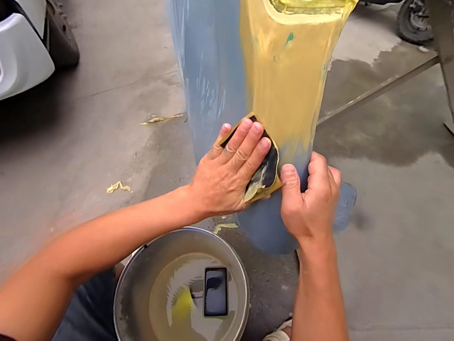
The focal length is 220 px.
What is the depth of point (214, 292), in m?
0.69
